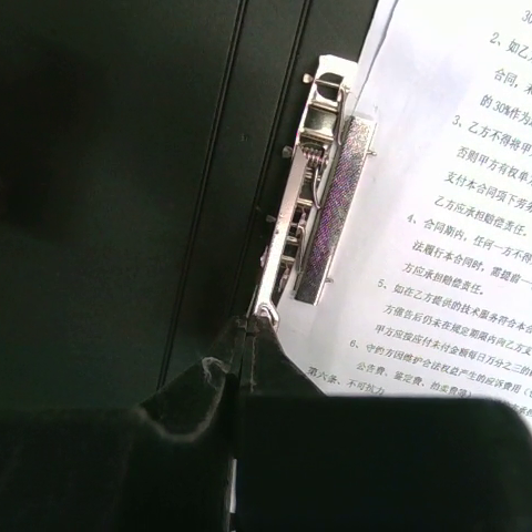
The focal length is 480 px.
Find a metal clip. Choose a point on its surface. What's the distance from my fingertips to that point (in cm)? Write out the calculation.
Where the fingertips would meet: pixel (246, 328), depth: about 14.9 cm
Metal clip: pixel (318, 137), depth: about 16.2 cm
Forward = object depth - fingertip depth = 16.2 - 14.9 = 1.3 cm
Right of the fingertips: about 2.3 cm
Down from the fingertips: about -6.2 cm
Total distance = sqrt(forward^2 + right^2 + down^2) = sqrt(1.3^2 + 2.3^2 + (-6.2)^2) = 6.7 cm
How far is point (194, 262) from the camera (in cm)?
17.9
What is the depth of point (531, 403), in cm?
20.3
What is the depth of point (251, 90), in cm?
16.0
